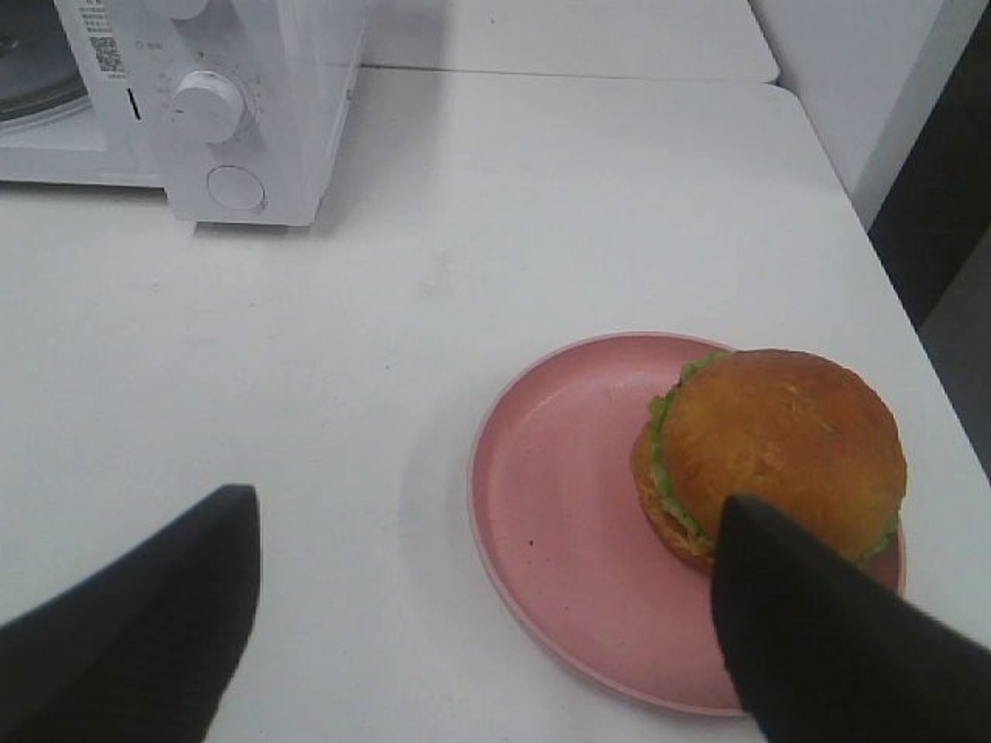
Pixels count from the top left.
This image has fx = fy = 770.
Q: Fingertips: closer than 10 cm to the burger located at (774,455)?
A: No.
